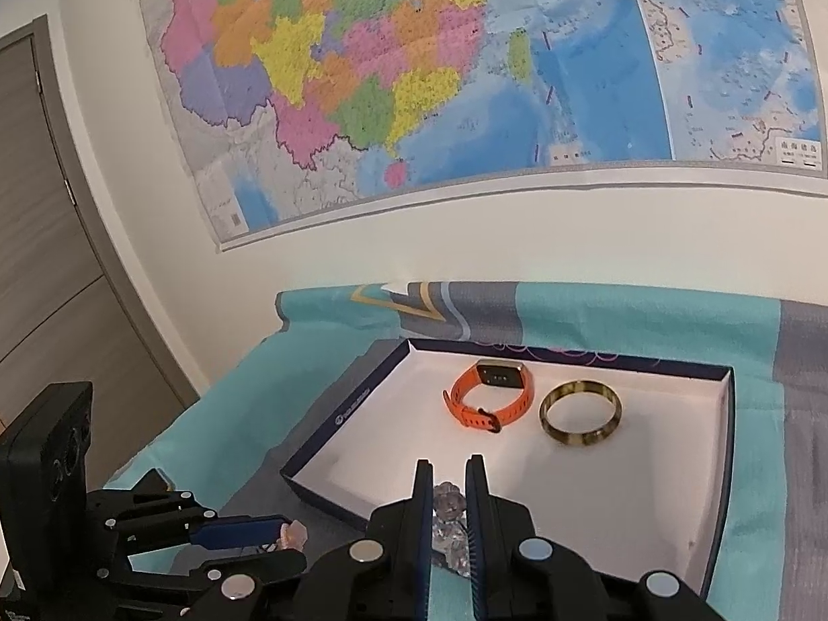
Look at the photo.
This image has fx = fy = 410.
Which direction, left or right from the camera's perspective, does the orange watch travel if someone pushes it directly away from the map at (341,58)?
right
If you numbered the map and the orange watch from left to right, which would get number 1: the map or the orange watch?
the map
